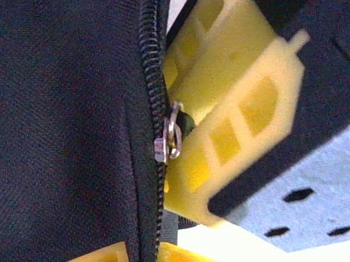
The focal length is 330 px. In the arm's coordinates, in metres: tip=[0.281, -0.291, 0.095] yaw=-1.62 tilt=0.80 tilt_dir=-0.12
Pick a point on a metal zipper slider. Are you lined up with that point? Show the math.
Metal zipper slider: pixel (167, 139)
Where the gripper would land, going straight down: (143, 238)
Offset right in the picture ≈ 0.004 m
Offset up in the picture ≈ 0.023 m
Picture right, in the arm's axes = (cos(yaw), sin(yaw)) = (cos(-1.62), sin(-1.62)) = (-0.049, -0.999)
Picture up, in the arm's axes = (-sin(yaw), cos(yaw)) = (0.999, -0.049)
Move = offset right × picture right + offset up × picture up = 0.004 × (-0.049, -0.999) + 0.023 × (0.999, -0.049) = (0.023, -0.005) m
New position = tip + move = (0.281, -0.291) + (0.023, -0.005) = (0.304, -0.296) m
Length of the move = √(0.023² + (-0.005)²) = 0.024 m
Lined up (within 0.02 m)? 0.024 ≥ 0.02, so no
